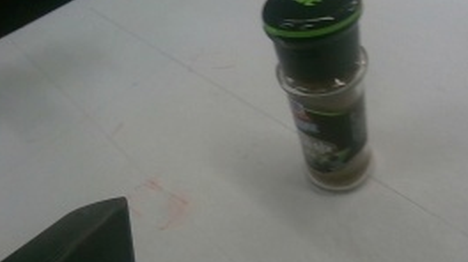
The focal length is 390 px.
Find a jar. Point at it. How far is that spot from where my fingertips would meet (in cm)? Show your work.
Where the fingertips would meet: at (318, 209), depth ≈ 11.2 cm
Jar: at (321, 89), depth ≈ 16.9 cm
Forward = object depth - fingertip depth = 16.9 - 11.2 = 5.7 cm
Right of the fingertips ≈ 0.6 cm
Down from the fingertips ≈ -4.9 cm
Distance = √(forward² + right² + down²) = √(5.7² + 0.6² + (-4.9)²) = 7.5 cm
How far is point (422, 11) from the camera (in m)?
0.322
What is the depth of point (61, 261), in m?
0.064
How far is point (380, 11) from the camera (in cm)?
33.6
